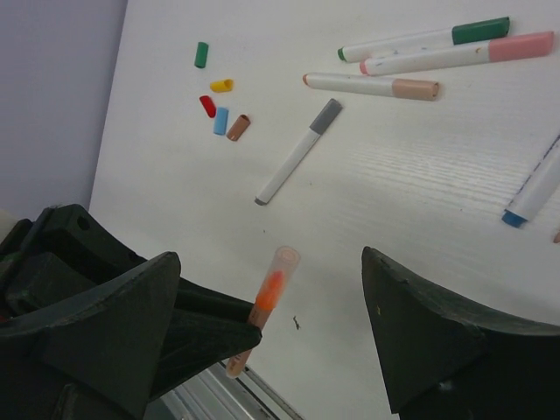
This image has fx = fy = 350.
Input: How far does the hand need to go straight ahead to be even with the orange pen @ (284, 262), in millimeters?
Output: About 19 mm.
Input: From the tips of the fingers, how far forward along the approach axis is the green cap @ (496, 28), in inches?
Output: 5.3 in more.
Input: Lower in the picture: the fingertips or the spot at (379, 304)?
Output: In the picture, the spot at (379, 304) appears lower than the fingertips.
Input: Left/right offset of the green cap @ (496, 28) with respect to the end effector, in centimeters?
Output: It's 13.5 cm right.
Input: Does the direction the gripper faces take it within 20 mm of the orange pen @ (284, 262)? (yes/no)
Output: No
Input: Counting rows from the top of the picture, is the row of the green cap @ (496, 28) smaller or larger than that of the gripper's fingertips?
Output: The row number is smaller for the green cap @ (496, 28).
